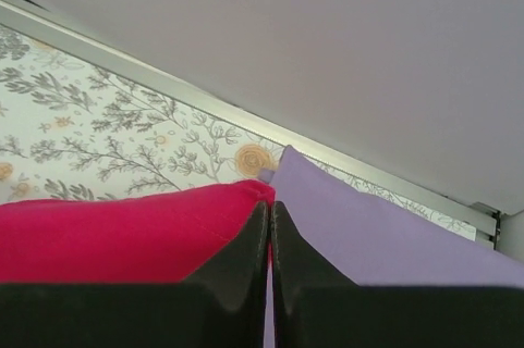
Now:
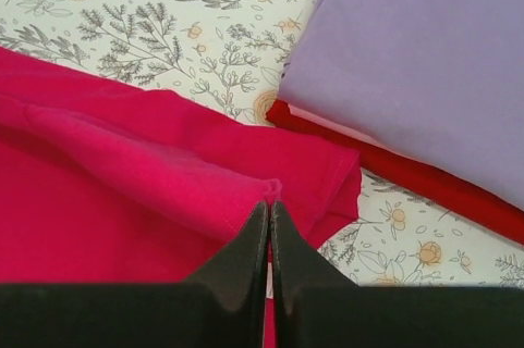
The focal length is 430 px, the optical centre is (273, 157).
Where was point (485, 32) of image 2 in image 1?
hidden
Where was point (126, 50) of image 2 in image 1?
hidden
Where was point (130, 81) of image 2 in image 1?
hidden
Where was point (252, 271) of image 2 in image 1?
on the gripper
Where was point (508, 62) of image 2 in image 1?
hidden
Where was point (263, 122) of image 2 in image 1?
out of view
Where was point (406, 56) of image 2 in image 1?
hidden
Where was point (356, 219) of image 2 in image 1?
out of view
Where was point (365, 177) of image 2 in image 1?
out of view
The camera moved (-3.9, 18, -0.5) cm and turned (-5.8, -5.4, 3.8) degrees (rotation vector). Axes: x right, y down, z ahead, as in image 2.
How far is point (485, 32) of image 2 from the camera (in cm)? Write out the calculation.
In image 1: hidden, so can't triangulate
Depth ≈ 35.6 cm
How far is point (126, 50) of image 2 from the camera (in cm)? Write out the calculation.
In image 1: hidden, so can't triangulate
Depth ≈ 38.0 cm
